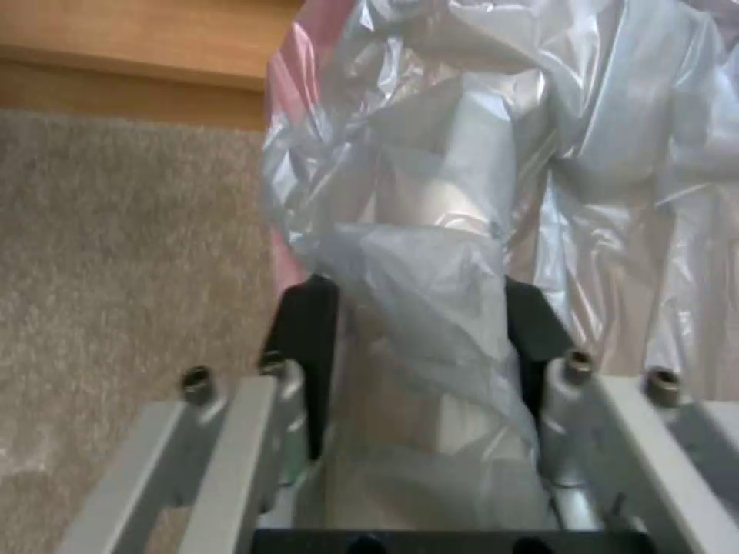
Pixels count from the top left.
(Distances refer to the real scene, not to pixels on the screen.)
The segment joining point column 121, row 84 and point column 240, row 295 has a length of 18.2 centimeters.
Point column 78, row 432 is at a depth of 28.2 centimeters.
